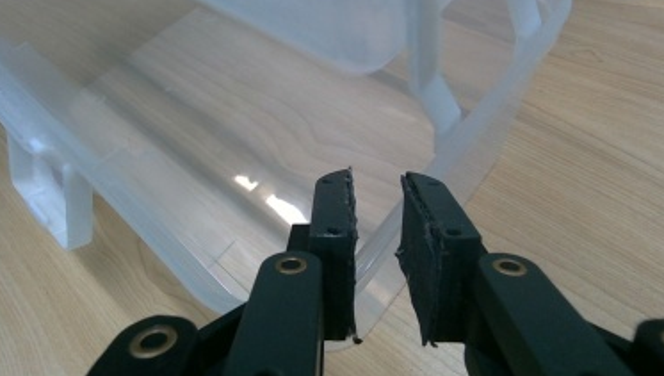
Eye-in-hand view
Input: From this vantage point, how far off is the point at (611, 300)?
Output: I'd say 0.182 m.
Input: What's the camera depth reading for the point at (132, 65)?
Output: Depth: 0.336 m.
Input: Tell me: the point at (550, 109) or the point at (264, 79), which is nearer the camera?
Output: The nearer one is the point at (550, 109).
